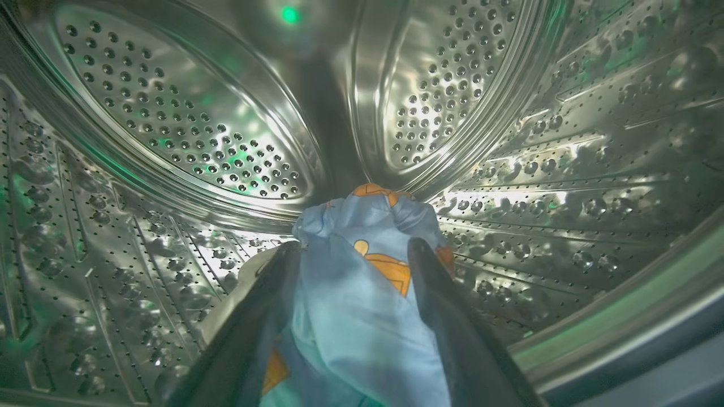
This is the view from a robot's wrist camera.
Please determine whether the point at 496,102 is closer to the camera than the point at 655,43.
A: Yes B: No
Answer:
B
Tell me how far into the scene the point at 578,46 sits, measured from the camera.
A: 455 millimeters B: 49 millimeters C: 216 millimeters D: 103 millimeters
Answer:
C
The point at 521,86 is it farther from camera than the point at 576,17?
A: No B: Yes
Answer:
B
